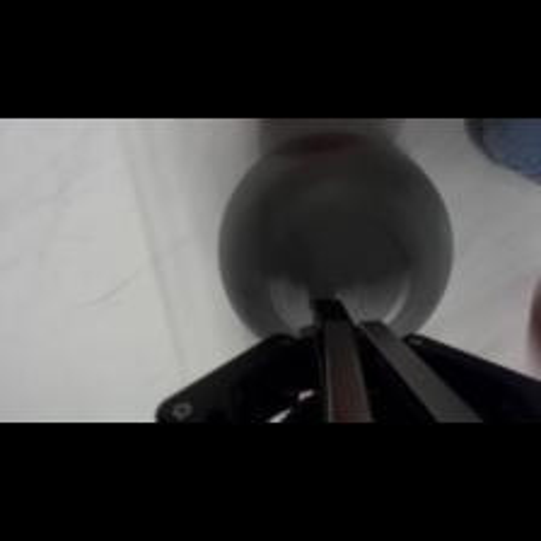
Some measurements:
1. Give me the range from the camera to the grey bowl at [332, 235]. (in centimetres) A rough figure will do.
16 cm.
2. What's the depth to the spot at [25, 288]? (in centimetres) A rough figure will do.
26 cm.
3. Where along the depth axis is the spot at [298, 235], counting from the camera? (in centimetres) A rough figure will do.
17 cm.
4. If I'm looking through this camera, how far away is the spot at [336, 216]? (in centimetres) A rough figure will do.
16 cm.
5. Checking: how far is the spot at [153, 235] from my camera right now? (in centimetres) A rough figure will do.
24 cm.
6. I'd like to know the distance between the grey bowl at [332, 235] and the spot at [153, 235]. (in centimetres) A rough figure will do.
15 cm.
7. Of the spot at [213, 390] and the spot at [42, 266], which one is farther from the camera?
The spot at [42, 266].
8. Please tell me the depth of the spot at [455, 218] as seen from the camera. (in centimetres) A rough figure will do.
22 cm.
